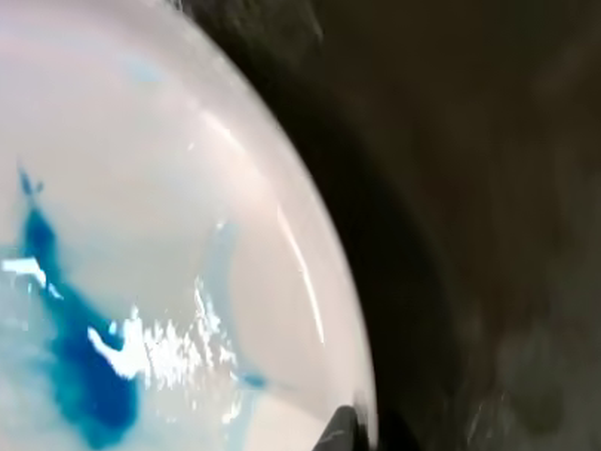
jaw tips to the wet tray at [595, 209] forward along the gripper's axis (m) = 0.016
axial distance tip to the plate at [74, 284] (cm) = 1.7
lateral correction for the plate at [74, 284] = left
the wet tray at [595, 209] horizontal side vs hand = right
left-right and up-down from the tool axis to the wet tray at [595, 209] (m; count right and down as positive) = (0.044, -0.040)
